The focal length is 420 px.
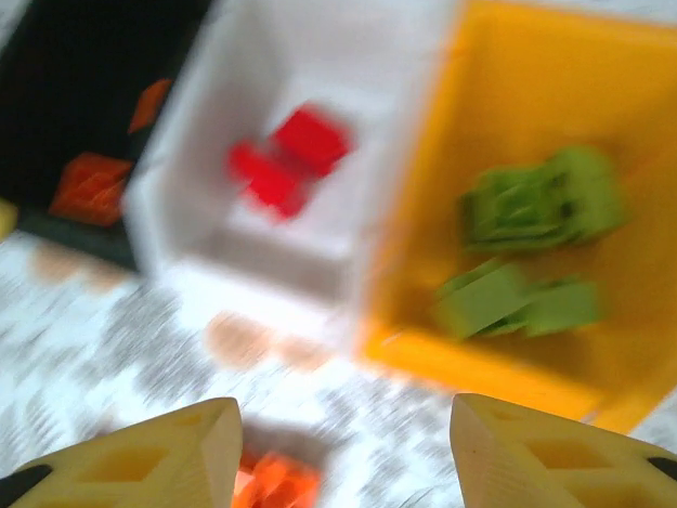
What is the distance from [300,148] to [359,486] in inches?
7.64

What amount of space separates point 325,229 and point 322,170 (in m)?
0.036

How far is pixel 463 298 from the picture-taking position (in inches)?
7.17

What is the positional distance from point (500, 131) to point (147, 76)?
0.251 meters

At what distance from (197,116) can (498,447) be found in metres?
0.201

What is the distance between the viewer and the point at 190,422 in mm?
78

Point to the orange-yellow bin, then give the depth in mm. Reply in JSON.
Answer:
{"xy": [479, 353], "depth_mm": 190}

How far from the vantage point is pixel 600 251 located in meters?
0.225

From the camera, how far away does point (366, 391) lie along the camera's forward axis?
23.5 cm

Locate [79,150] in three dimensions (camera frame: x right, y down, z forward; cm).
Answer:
(-18.1, -7.3, 29.4)

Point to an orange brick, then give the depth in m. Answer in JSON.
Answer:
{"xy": [272, 489], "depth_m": 0.208}

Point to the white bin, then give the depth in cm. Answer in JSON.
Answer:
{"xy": [196, 210], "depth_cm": 23.6}

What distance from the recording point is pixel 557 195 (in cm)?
21.7

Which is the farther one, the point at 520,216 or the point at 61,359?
the point at 61,359

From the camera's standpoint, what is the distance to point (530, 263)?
0.758 ft

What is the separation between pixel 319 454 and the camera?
231 mm

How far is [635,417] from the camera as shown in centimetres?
16.7

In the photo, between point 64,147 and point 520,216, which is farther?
point 64,147

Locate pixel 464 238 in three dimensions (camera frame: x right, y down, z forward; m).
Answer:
(0.066, -0.008, 0.222)

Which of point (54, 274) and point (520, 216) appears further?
point (54, 274)
